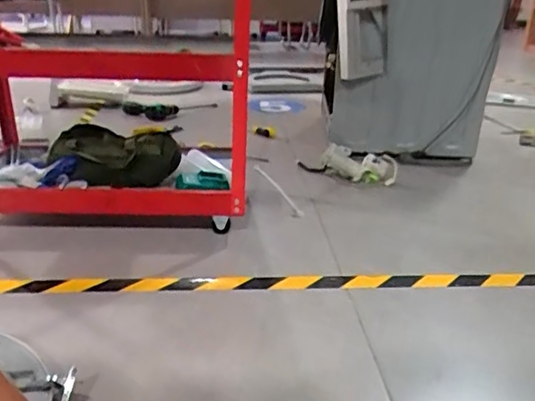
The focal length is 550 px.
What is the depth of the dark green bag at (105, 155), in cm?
131.5
